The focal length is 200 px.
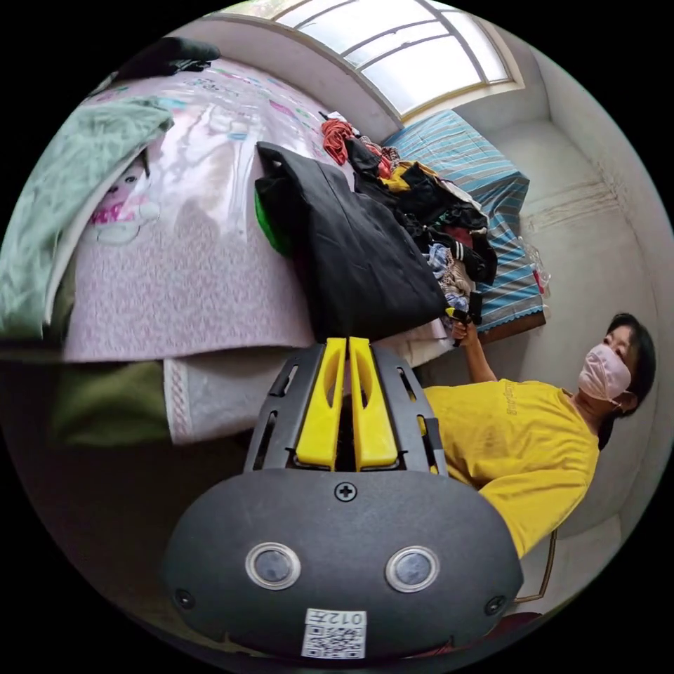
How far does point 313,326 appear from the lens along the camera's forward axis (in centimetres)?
26.4

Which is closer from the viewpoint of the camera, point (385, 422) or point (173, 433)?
point (385, 422)

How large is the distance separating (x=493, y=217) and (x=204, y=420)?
2.257 meters

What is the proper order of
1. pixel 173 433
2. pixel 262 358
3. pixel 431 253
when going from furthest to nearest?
pixel 431 253 > pixel 262 358 > pixel 173 433

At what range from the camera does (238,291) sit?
18.7 centimetres

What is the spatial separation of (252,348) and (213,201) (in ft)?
0.700

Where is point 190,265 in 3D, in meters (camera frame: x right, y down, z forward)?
(-0.157, -0.083, 0.166)

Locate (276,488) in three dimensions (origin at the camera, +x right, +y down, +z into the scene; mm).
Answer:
(-18, 42, 47)

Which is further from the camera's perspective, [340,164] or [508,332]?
[508,332]

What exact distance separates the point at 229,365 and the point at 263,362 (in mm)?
37

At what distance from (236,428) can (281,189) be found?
1.033ft

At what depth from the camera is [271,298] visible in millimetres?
219

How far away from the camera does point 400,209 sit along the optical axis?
1.026 m

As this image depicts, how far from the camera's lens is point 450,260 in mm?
907

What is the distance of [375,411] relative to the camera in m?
0.077

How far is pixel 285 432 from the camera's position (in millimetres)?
69

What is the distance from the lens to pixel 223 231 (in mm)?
193

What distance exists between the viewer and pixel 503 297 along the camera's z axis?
1333 millimetres

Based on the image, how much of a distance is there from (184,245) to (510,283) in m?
2.030

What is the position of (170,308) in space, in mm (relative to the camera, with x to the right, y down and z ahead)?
(-162, -33, 149)

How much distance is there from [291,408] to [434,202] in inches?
60.35

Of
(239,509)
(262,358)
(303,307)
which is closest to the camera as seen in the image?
(239,509)
